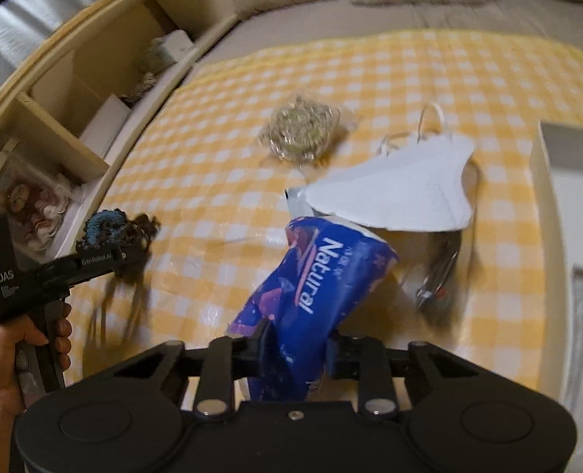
(1) Guess how far the surface at <344, 142> is from the lens.
Solution: 11.9 inches
(2) Estimate the distance that separates the surface at <497, 366> and the surface at <103, 348>.
Solution: 15.4 inches
(3) What's the camera depth reading for the surface at <504, 209>?
Solution: 7.4 inches
(4) Distance of the surface at <270, 115> from the lens?
Solution: 14.7 inches
(5) What distance is the surface at <384, 67> from the camera at?
Solution: 13.6 inches
(6) Less than 5 inches from the camera: is that where the surface at <451, 98> is? Answer yes or no.
Solution: no
